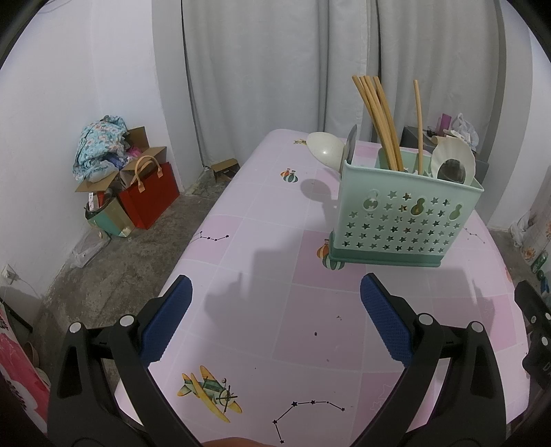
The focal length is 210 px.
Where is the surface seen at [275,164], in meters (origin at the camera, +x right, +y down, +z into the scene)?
(-0.004, -0.126, 0.484)

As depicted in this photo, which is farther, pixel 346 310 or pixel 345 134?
pixel 345 134

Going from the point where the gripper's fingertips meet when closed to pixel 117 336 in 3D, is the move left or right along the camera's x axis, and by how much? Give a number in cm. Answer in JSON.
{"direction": "left", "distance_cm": 5.5}

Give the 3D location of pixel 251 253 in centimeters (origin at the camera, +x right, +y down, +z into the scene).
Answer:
(-3.6, 5.0, 28.9)

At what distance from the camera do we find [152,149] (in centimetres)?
101.7

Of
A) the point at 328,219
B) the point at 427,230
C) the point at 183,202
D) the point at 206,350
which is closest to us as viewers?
the point at 206,350

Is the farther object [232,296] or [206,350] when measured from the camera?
[232,296]

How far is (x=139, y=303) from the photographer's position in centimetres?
68.0

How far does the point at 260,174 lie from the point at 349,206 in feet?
0.901

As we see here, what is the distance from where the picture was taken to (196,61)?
0.934 m

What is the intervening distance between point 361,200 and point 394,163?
6.5cm

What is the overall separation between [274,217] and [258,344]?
0.666 ft

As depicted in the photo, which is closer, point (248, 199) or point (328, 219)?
point (328, 219)

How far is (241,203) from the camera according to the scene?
0.379 meters

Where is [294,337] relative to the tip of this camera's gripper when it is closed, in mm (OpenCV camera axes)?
(19, 92, 68)

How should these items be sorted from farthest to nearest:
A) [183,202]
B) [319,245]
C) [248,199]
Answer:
[183,202] → [248,199] → [319,245]

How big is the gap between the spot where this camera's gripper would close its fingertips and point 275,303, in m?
0.119

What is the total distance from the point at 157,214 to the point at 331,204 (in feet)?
3.451

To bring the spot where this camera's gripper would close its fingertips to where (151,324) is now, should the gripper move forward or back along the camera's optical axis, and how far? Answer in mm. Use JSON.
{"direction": "back", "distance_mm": 70}

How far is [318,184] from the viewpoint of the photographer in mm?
413

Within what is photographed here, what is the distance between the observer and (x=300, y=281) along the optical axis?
0.832 feet

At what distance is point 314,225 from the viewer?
12.88 inches

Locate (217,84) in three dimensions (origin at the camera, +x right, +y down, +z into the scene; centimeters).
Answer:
(-35.0, -77.7, 101.2)

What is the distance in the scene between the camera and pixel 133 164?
2.852ft

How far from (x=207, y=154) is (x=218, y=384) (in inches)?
55.60

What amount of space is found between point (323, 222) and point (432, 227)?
16.9 cm

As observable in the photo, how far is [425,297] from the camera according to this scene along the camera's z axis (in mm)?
213
